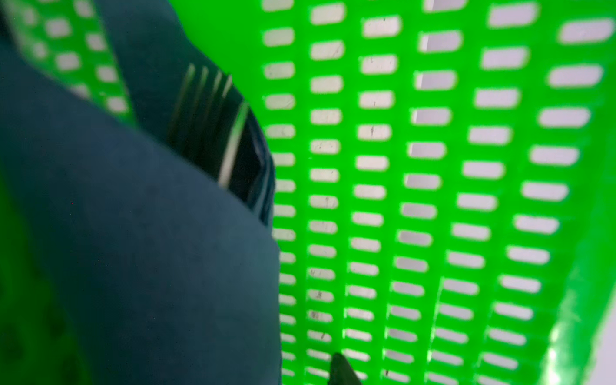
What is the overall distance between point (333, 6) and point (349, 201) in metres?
0.05

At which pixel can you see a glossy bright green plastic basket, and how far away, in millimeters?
[607, 226], 81 millimeters

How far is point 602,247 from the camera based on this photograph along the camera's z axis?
83 mm

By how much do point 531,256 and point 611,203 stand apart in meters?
0.02

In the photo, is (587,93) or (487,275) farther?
(487,275)

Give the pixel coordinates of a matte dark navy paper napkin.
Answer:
[147,263]

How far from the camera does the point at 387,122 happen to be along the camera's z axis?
0.09 metres

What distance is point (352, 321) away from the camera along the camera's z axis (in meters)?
0.11

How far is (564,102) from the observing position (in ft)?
0.24

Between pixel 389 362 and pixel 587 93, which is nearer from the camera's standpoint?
pixel 587 93

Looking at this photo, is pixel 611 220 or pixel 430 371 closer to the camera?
pixel 611 220

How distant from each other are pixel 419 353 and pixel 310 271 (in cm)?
4.7

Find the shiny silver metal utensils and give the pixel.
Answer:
[233, 146]

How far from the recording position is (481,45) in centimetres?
7.5

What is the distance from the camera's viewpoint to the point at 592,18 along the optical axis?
0.07 meters

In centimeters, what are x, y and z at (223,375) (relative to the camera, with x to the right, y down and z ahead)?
(-1.9, 3.8, 6.1)

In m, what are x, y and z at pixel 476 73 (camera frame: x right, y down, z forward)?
(0.041, -0.027, 0.078)

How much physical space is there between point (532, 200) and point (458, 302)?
37 millimetres

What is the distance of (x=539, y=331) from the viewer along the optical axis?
9.6 centimetres

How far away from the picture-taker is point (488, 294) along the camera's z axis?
3.79 inches
